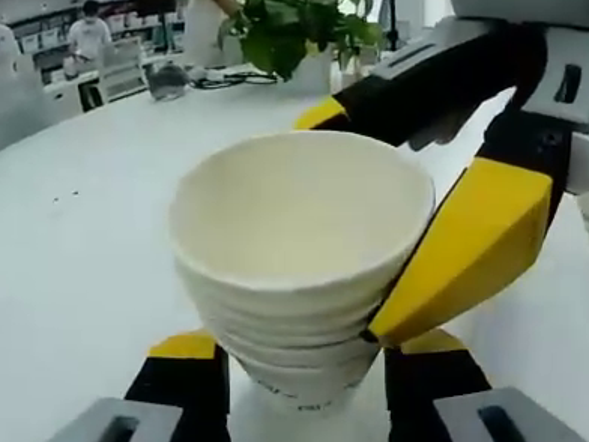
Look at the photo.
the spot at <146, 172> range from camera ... 16.5 inches.
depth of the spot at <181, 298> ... 9.0 inches.
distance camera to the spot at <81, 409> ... 5.6 inches.
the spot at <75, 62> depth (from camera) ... 102.7 inches.
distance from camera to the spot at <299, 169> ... 3.9 inches.
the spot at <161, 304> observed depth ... 8.8 inches.
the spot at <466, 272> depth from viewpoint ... 2.5 inches.
